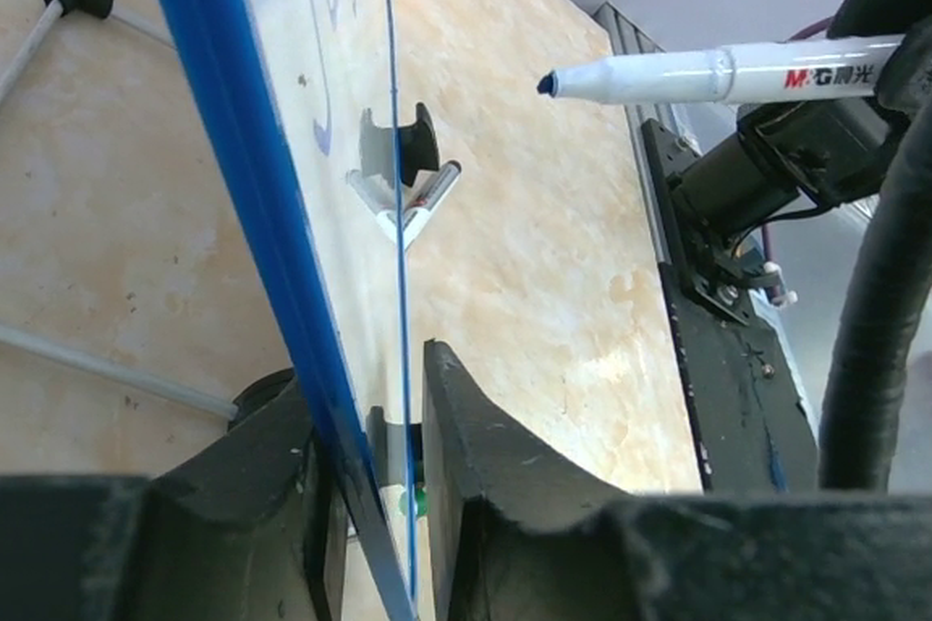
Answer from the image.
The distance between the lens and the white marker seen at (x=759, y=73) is 11.6 cm.
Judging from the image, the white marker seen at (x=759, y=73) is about 5.8 cm long.
